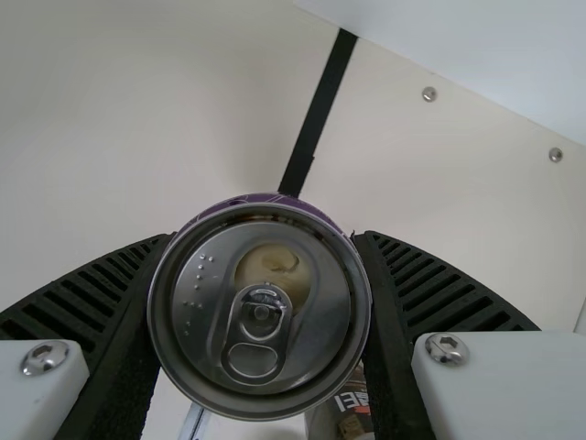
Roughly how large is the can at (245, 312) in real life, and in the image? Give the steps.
Physical size ≈ 5.4 cm
Endpoints: (153, 343), (365, 272)
Size in the image = √((365 − 153)² + (343 − 272)²) = 224 px
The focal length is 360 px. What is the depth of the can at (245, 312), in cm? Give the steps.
Depth = focal length × physical size ÷ size in the image = 360 × 5.4 ÷ 224 = 8.7 cm
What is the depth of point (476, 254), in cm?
33.3
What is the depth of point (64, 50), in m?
0.285
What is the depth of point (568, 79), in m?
0.268
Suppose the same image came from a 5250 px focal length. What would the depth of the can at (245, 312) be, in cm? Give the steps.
Depth = focal length × physical size ÷ size in the image = 5250 × 5.4 ÷ 224 = 126.6 cm
